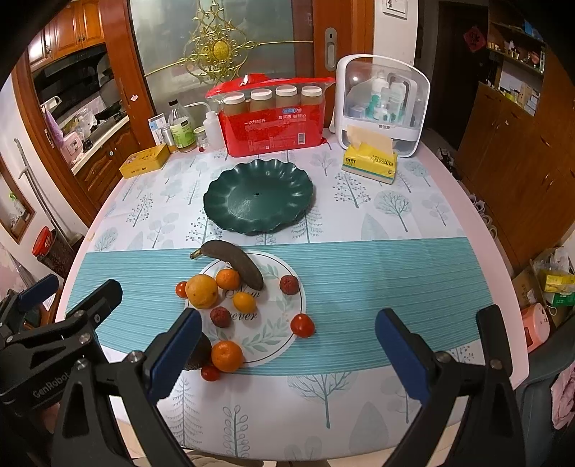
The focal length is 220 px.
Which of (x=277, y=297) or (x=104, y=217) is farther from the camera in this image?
(x=104, y=217)

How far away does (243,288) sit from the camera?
35.9 cm

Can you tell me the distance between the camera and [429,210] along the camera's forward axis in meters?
0.443

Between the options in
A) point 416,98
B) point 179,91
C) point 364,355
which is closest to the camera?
point 364,355

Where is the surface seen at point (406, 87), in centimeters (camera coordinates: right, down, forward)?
(34.6, -47.0, 44.7)

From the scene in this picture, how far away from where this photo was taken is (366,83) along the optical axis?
485 mm

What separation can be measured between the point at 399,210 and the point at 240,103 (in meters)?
0.463

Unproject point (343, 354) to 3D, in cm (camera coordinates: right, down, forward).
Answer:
(8.0, 15.6, 28.7)

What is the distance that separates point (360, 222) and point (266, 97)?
1.252ft

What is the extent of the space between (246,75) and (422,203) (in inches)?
21.60

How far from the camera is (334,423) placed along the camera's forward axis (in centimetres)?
22.6

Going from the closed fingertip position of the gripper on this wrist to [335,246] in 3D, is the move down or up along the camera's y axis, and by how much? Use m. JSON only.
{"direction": "up", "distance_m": 0.037}

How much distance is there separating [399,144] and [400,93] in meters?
0.163

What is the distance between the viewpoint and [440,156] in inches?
71.87

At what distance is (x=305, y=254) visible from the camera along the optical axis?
0.393 meters

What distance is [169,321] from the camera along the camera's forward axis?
32.4 cm

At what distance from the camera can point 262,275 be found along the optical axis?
1.220ft

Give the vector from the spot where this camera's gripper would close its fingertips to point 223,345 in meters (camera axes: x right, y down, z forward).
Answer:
(-0.091, 0.099, 0.143)

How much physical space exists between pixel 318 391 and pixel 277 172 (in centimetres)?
47.3

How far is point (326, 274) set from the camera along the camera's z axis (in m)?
0.367

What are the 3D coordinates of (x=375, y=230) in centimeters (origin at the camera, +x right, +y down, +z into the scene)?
(17.5, -3.3, 41.5)

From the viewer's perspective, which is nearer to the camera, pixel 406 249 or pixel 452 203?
pixel 406 249

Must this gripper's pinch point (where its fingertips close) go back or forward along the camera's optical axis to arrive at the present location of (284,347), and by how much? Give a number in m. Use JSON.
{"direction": "forward", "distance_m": 0.170}

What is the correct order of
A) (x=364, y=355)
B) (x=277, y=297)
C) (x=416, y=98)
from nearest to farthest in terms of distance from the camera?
(x=364, y=355) < (x=277, y=297) < (x=416, y=98)

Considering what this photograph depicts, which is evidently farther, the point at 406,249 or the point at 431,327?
the point at 406,249

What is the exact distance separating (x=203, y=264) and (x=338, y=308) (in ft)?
0.827

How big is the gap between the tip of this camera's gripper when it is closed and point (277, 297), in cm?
22.3
